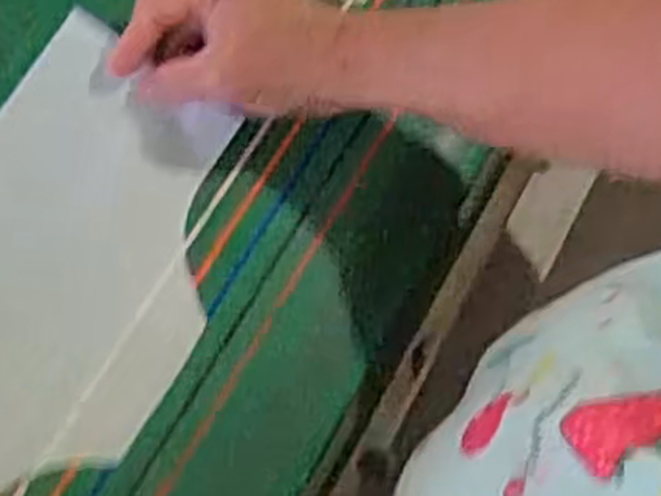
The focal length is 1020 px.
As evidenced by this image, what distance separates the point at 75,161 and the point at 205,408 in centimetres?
16.7

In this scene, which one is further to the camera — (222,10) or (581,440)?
(222,10)

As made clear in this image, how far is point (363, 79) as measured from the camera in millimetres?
536

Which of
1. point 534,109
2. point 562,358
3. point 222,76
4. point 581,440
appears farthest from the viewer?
point 222,76

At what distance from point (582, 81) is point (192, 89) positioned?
211mm

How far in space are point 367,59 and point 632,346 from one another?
0.226 meters

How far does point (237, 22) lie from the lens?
548mm

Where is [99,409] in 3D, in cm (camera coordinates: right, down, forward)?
(-12.2, 8.5, 52.9)

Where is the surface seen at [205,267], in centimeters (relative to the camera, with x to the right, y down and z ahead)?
(-7.1, 1.1, 57.2)

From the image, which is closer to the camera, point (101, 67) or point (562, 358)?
point (562, 358)

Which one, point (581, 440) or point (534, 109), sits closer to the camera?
point (581, 440)

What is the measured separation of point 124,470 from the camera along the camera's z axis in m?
0.519

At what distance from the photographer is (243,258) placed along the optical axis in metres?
0.573

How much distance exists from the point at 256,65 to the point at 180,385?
0.176 metres

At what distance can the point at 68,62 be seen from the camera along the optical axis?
0.582 metres

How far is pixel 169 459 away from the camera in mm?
526

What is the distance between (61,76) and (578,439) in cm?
37.4

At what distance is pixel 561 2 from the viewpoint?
1.661 ft

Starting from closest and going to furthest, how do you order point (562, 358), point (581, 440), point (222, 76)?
1. point (581, 440)
2. point (562, 358)
3. point (222, 76)

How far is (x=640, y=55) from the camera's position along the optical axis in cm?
47.4

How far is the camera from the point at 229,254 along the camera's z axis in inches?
22.66

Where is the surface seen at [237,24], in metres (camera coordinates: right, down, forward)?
(-0.050, -0.121, 0.548)

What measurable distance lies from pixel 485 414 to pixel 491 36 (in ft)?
0.660
